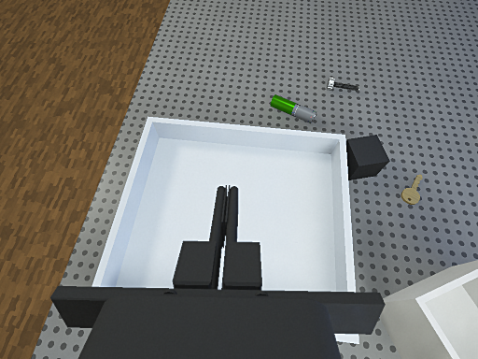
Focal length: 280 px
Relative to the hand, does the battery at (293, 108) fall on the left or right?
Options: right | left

right

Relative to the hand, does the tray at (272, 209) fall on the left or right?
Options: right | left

right

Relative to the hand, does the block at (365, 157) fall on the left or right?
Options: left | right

right

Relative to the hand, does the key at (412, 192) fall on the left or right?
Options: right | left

right

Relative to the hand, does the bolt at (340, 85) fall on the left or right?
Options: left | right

right

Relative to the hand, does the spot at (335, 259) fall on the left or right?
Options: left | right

right

